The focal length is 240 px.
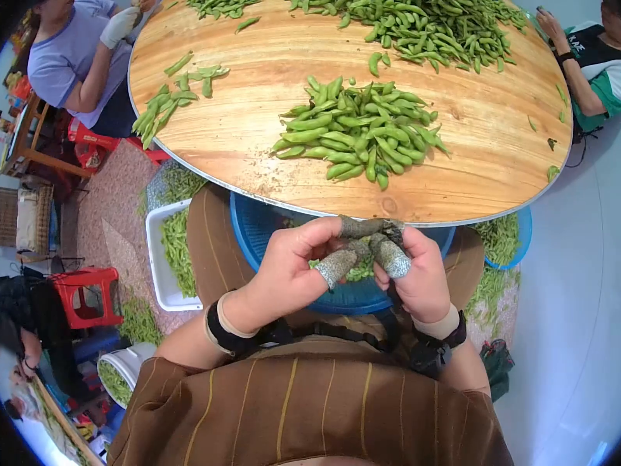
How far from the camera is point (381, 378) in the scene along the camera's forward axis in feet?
0.63

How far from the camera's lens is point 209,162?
280mm

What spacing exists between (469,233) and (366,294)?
0.763ft

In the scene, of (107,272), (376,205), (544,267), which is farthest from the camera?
(107,272)

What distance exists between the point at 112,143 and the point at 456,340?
6.155ft

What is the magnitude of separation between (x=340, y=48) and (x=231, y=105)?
0.593 ft

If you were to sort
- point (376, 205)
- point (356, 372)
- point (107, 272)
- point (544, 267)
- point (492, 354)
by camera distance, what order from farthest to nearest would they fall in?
point (107, 272) → point (492, 354) → point (544, 267) → point (376, 205) → point (356, 372)

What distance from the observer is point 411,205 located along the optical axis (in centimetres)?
26.2

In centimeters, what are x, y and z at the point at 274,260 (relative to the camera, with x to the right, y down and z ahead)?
(-3.2, 2.4, 20.8)

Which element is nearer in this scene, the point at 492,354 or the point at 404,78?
the point at 404,78

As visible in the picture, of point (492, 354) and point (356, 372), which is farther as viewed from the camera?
point (492, 354)

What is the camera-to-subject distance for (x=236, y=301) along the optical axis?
8.74 inches

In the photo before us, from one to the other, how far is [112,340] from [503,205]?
188.9cm

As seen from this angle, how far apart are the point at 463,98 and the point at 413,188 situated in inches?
7.25

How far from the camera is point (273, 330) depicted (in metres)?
0.28

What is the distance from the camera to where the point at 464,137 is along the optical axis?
10.32 inches

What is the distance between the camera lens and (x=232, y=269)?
1.311 ft

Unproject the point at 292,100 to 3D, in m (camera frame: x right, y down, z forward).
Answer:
(-0.025, -0.173, 0.278)

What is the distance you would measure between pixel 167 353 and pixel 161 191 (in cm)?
108.4

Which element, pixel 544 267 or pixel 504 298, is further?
pixel 504 298

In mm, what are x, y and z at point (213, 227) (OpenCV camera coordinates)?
(-173, -10, 401)

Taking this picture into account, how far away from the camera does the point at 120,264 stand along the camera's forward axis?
107.8cm

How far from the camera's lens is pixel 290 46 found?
0.921ft
